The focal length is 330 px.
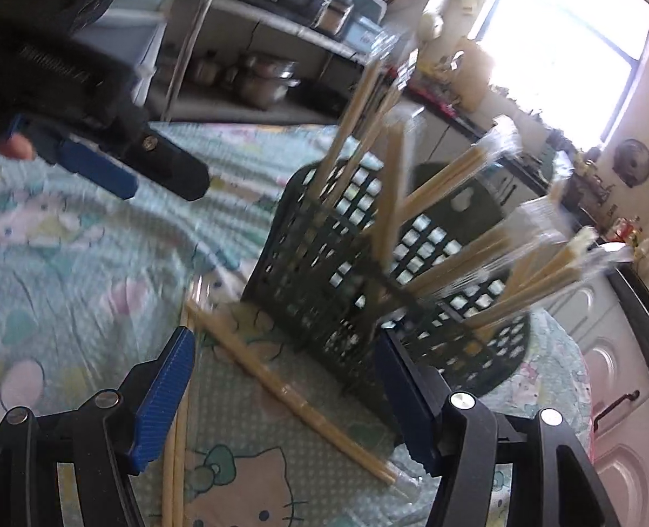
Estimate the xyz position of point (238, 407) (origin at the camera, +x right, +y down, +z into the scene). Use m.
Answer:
(-0.050, 0.088, 0.183)

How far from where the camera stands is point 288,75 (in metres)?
1.06

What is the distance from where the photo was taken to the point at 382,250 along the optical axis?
18.3 centimetres

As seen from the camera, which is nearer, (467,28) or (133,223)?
(133,223)

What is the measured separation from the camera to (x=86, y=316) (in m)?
0.17

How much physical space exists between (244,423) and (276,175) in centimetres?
33.0

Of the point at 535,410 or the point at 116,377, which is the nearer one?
the point at 116,377

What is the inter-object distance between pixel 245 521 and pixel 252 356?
11.1 centimetres

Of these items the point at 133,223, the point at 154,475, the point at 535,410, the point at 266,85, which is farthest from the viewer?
the point at 266,85

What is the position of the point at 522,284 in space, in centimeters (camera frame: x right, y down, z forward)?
(14.0, 1.6, 20.3)

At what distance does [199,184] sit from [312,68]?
1846 millimetres

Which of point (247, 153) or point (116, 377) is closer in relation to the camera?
point (116, 377)

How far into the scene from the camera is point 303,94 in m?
1.52

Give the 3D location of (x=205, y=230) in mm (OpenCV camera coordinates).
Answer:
(-108, -30, 289)

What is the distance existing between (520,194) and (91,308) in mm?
1686

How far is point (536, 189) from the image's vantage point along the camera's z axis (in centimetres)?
134.1

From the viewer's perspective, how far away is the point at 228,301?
0.792 ft

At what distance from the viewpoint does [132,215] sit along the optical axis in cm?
25.2

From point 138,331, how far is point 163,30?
33.90 inches

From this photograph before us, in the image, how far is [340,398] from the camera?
0.740 ft

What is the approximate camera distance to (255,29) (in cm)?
117.0

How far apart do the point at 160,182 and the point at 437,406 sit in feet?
0.42

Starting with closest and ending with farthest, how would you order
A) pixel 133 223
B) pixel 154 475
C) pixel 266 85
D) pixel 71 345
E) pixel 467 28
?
pixel 154 475 → pixel 71 345 → pixel 133 223 → pixel 266 85 → pixel 467 28
